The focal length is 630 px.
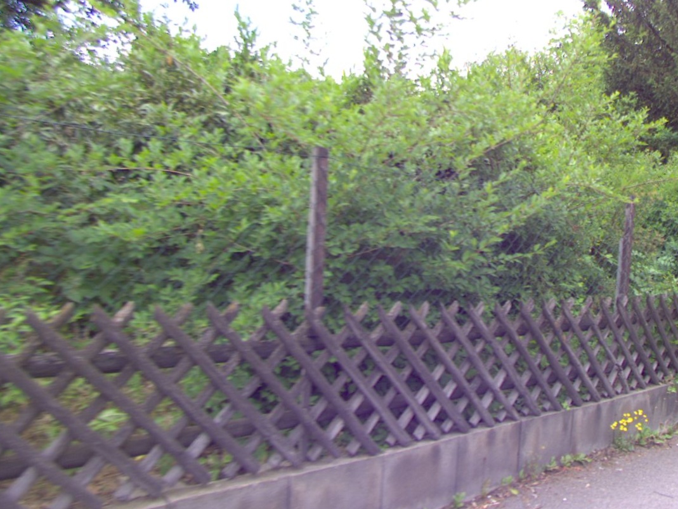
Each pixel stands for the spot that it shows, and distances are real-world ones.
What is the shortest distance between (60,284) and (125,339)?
16.1 inches

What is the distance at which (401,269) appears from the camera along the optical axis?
3727 millimetres

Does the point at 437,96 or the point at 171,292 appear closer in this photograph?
the point at 437,96

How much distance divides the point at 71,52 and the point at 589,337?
381cm

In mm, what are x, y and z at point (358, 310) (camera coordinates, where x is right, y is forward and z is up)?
(107, 3360, -283)

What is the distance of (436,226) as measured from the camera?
3.84 meters

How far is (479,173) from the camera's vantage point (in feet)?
13.2

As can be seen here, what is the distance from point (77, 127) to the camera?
4.71m

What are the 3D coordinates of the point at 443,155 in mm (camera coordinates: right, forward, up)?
(624, 3703, 570)

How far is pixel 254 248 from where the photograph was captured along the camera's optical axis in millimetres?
3336

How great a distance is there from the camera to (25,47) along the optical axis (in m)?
3.14

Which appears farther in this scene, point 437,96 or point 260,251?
point 260,251

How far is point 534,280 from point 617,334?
29.4 inches

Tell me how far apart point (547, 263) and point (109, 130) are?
130 inches

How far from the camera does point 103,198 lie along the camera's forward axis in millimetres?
3046

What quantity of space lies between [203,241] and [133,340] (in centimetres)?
57

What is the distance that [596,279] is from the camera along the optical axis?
17.1 feet

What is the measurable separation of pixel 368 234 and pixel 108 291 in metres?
1.36

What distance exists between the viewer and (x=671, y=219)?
20.8 ft

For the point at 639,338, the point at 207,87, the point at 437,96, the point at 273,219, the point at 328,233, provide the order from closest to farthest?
the point at 437,96 < the point at 273,219 < the point at 328,233 < the point at 207,87 < the point at 639,338

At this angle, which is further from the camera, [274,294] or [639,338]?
[639,338]

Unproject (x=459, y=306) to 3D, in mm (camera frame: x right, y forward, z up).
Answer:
(744, 3814, -305)

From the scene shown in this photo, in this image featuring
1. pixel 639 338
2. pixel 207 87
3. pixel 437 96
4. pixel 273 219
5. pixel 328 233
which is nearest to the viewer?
pixel 437 96
